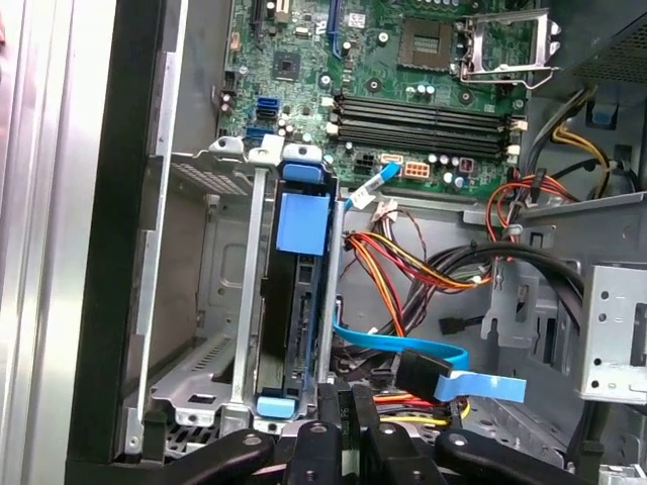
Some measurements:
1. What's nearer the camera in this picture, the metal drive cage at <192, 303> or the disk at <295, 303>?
the disk
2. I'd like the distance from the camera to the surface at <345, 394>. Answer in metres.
0.146 metres
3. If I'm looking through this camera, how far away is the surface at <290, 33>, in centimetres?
31.9 centimetres
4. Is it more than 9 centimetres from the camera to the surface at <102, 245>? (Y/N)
Y
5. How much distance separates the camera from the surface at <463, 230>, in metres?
0.333 metres
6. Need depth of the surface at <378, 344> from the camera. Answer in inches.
8.8 inches
